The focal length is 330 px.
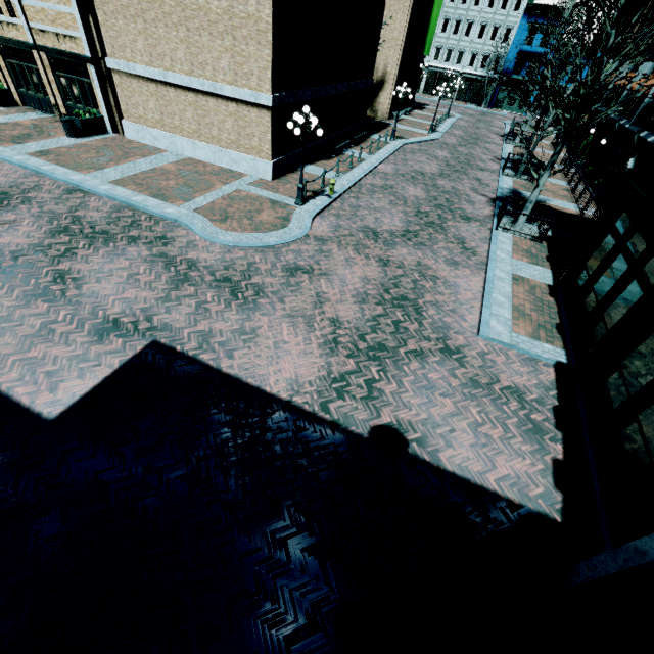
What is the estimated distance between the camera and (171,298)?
9.16 metres

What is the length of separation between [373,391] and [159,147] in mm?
18250

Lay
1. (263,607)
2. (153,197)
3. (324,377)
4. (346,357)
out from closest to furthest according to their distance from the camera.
(263,607)
(324,377)
(346,357)
(153,197)

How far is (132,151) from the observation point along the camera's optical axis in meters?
16.9

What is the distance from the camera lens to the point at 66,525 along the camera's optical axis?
5055 millimetres

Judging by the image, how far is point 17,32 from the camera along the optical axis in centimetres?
1720

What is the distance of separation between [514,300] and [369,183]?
35.4 ft

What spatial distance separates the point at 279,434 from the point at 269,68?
1454 cm

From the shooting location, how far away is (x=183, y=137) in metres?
16.8

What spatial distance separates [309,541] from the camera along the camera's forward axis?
5.30 m

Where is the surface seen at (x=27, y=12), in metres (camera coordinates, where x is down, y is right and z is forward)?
(-15.68, -14.96, 16.31)

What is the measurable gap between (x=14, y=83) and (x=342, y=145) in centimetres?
1998

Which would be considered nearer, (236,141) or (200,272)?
(200,272)

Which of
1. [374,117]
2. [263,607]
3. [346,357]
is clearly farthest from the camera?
[374,117]

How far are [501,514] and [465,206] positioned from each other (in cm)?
1550

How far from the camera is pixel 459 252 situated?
13.4m

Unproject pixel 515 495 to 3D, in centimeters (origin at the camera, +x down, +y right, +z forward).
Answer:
(322, 362, 627)

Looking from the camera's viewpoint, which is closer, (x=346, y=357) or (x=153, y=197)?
(x=346, y=357)

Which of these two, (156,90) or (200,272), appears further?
(156,90)

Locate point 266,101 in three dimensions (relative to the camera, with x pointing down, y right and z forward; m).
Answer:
(-9.73, -2.62, 14.12)

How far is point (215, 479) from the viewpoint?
19.1 feet

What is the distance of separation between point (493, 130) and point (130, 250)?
129 feet

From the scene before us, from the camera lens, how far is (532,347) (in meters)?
9.30
